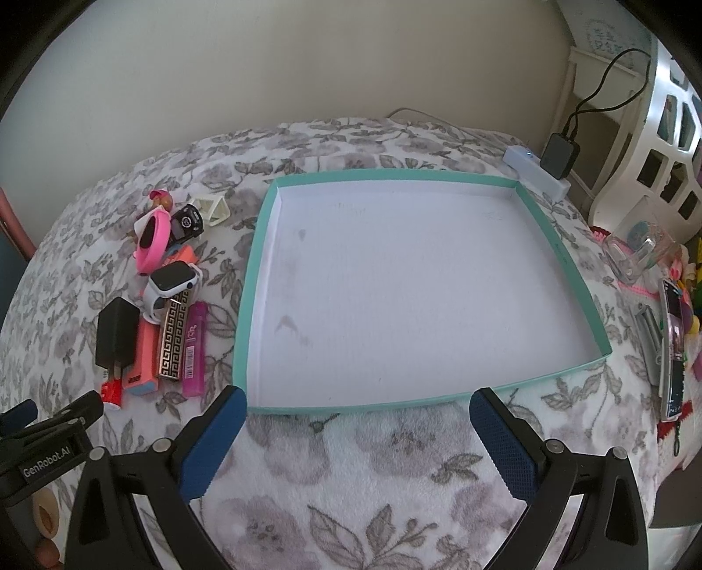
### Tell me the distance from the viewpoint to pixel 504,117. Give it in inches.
15.8 in.

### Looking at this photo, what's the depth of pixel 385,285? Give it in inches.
8.6 in.

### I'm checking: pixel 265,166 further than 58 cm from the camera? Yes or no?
No.

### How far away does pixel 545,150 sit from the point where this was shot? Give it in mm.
270 mm.

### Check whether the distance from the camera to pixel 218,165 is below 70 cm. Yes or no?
Yes.

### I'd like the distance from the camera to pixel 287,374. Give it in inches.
7.2 in.

